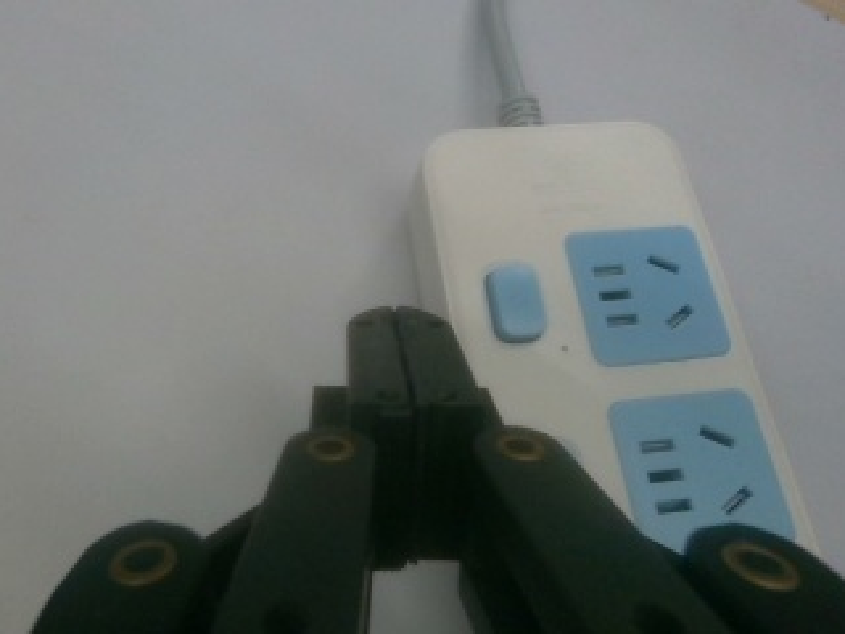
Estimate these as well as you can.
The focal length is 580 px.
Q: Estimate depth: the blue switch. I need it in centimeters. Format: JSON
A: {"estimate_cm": 13.5}
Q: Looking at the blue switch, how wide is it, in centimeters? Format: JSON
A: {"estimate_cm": 1.3}
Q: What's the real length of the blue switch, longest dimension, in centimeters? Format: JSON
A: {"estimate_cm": 1.9}
